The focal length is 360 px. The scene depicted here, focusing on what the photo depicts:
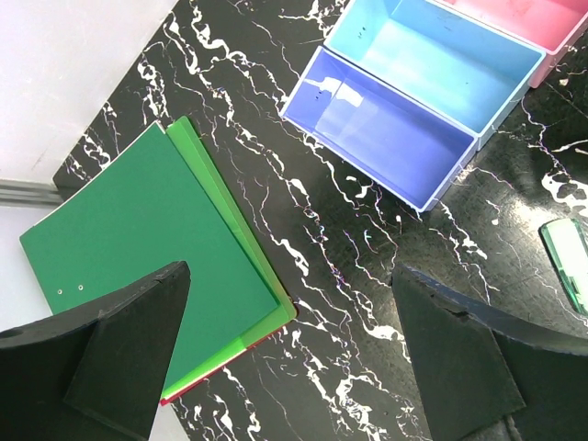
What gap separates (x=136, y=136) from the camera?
0.544m

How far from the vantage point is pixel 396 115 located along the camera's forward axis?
1.226 ft

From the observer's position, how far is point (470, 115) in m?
0.345

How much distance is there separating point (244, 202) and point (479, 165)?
0.270m

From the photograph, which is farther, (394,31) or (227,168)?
(227,168)

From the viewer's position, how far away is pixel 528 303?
326mm

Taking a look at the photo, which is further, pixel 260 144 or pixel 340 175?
pixel 260 144

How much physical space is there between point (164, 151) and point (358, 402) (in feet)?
1.326

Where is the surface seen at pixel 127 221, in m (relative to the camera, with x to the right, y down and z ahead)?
(-0.233, -0.003, 0.495)

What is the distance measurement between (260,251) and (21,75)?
39.1cm

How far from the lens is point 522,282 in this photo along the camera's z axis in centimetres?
32.9

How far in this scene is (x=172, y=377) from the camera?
0.447 metres

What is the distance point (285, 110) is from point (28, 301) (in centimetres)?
44.9

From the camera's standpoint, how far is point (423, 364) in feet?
0.380

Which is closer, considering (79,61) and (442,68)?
(442,68)

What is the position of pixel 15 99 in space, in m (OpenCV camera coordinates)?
(-0.383, -0.170, 0.485)

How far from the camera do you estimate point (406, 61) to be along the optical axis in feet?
1.217

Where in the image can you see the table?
(349, 277)
